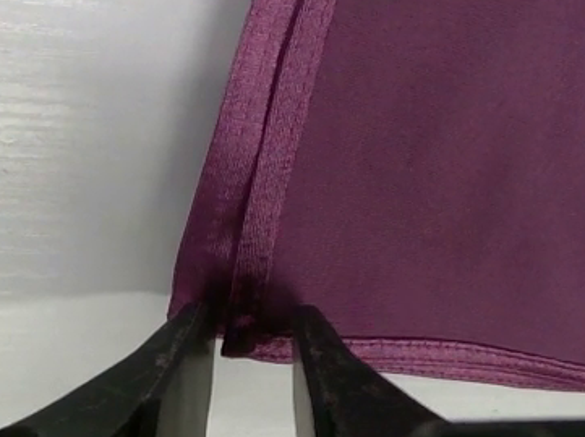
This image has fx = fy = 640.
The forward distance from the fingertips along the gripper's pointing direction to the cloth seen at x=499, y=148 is 3 cm.
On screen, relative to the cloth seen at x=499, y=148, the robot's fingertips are lower.
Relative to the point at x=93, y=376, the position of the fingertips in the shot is higher.
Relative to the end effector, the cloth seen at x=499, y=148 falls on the right.
